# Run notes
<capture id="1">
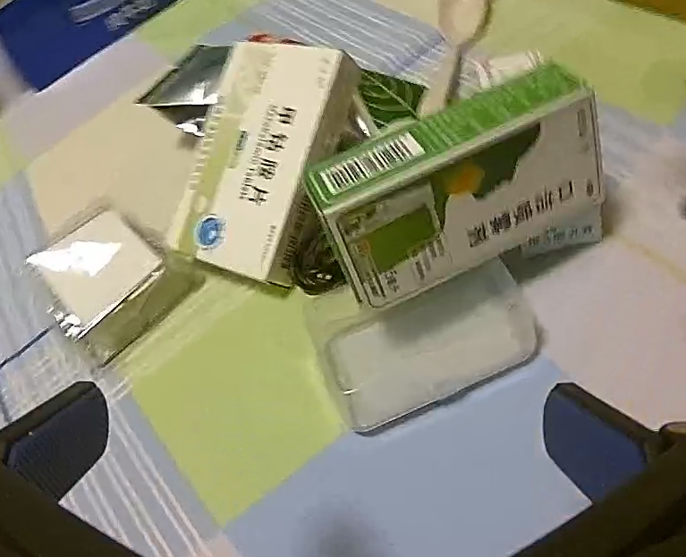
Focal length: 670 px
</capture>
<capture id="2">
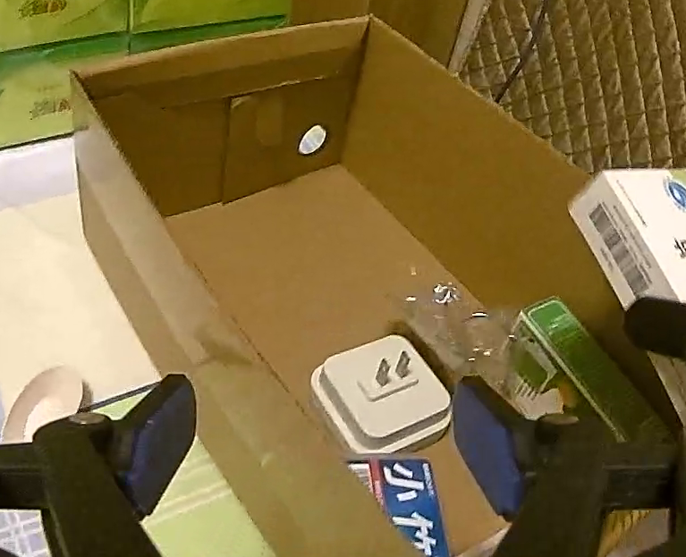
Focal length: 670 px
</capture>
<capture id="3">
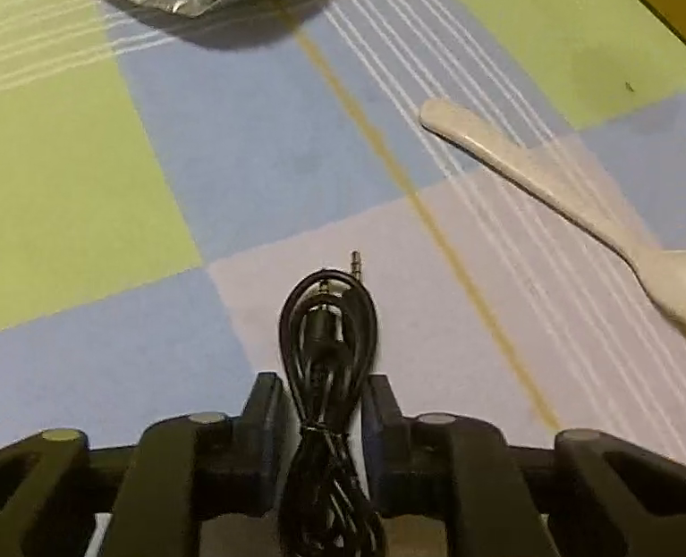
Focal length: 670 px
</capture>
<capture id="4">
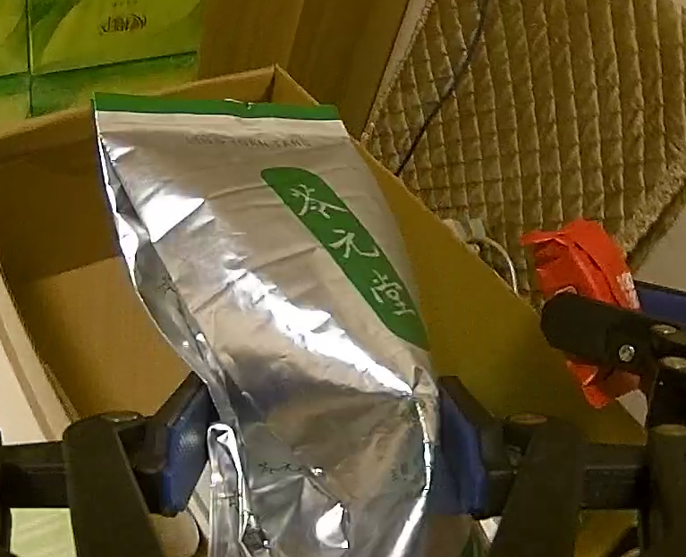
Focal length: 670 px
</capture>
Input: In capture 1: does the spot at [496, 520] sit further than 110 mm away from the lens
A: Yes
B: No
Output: A
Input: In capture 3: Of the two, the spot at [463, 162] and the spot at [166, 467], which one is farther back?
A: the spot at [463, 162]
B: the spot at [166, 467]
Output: A
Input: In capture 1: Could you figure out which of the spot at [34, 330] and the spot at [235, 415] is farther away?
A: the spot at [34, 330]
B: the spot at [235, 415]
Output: A
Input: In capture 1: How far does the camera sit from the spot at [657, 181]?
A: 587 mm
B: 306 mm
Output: B
